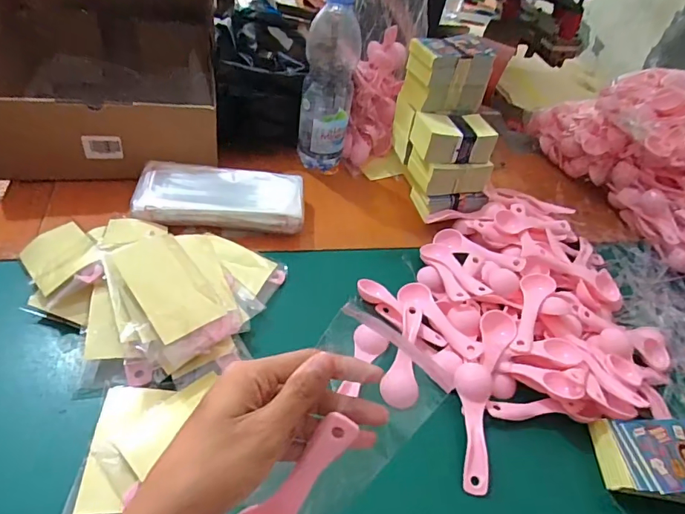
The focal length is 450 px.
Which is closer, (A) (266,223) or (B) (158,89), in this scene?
(A) (266,223)

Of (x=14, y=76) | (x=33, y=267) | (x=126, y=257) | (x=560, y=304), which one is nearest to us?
(x=126, y=257)

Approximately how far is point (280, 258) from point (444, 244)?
0.669 ft

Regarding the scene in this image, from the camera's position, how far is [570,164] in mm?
764

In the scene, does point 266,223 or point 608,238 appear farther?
point 608,238

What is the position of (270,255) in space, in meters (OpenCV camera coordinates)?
(-0.083, -0.002, 0.514)

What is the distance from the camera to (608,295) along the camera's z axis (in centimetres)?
53.9

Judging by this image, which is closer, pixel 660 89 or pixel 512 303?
pixel 512 303

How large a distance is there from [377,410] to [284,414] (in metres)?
0.060

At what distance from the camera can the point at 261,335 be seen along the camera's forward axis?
0.441 m

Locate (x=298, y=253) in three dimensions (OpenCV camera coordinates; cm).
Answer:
(-5.3, -0.4, 53.0)

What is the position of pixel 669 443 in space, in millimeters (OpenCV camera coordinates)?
(291, 165, 395)

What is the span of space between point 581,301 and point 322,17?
0.447 metres

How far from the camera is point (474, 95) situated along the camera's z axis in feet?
1.937

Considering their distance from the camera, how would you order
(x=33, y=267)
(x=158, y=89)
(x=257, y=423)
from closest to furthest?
1. (x=257, y=423)
2. (x=33, y=267)
3. (x=158, y=89)

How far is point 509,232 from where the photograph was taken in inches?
21.98

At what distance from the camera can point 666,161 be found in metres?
0.599

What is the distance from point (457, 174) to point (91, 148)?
1.460 ft

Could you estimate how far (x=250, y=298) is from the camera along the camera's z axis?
450 mm

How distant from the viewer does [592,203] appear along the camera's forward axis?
2.327ft

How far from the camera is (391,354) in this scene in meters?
0.451

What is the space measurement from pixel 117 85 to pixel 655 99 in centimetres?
79.8

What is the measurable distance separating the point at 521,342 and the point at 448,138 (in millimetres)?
261
